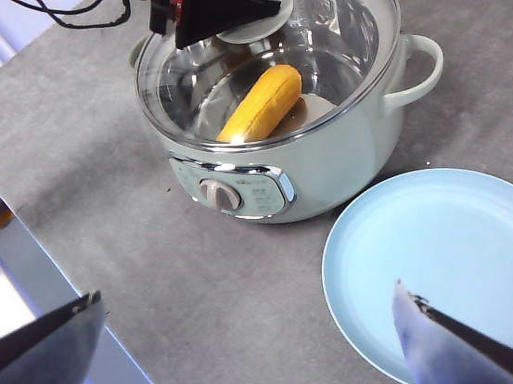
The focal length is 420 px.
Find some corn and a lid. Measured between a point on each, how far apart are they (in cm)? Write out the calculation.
Corn: at (276, 90), depth ≈ 41.0 cm
Lid: at (339, 42), depth ≈ 43.5 cm
Difference across the image ≈ 8.7 cm
Depth difference = 43.5 - 41.0 = 2.5 cm
Distance = sqrt(difference across the image^2 + depth difference^2) = sqrt(8.7^2 + 2.5^2) = 9.1 cm
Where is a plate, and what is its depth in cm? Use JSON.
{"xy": [454, 232], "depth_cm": 37.8}
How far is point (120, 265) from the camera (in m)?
0.457
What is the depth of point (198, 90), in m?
0.458
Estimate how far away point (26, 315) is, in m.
0.463
